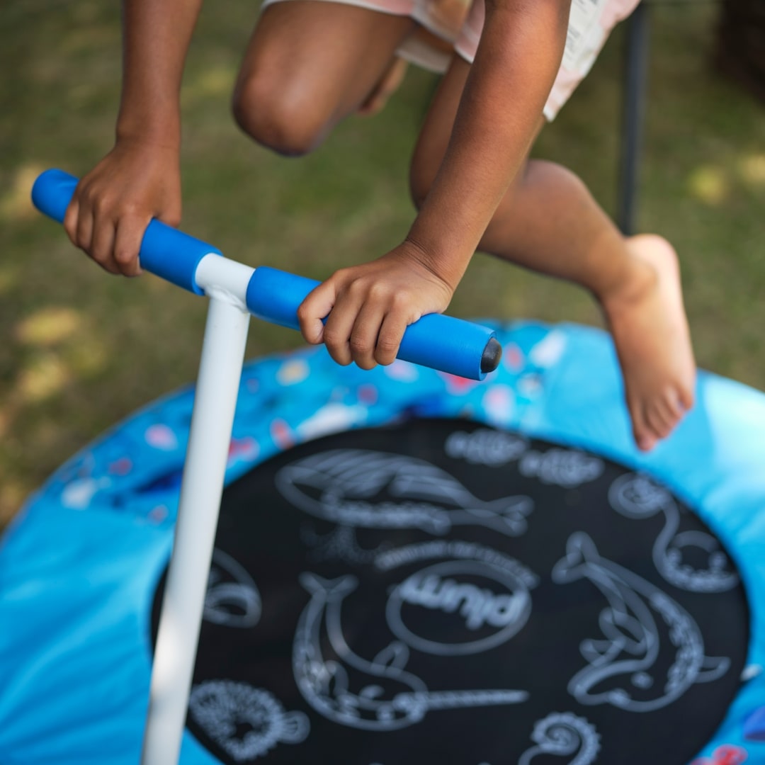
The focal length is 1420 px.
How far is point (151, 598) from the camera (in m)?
1.361
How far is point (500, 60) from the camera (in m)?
0.991
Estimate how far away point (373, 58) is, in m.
1.306
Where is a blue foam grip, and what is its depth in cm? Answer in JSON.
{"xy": [414, 344], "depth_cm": 93.0}
